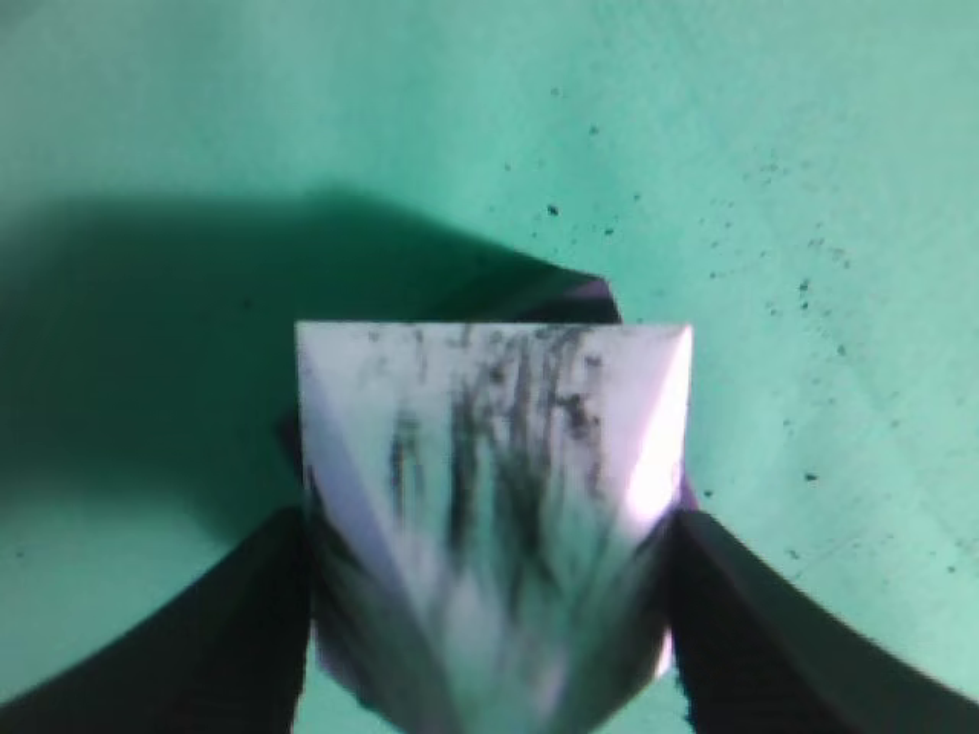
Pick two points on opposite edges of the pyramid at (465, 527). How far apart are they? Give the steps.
Physical size ≈ 4.9 cm
Endpoints: (312, 527), (667, 527)
Apparent size = 667 − 312 = 355 px
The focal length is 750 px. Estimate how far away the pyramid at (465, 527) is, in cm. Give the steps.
Depth = focal length × physical size ÷ apparent size = 750 × 4.9 ÷ 355 = 10.4 cm
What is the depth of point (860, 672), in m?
0.07
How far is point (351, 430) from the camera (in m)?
0.10
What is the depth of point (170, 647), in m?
0.08
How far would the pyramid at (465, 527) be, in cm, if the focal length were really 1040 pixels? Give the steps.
Depth = focal length × physical size ÷ apparent size = 1040 × 4.9 ÷ 355 = 14.4 cm
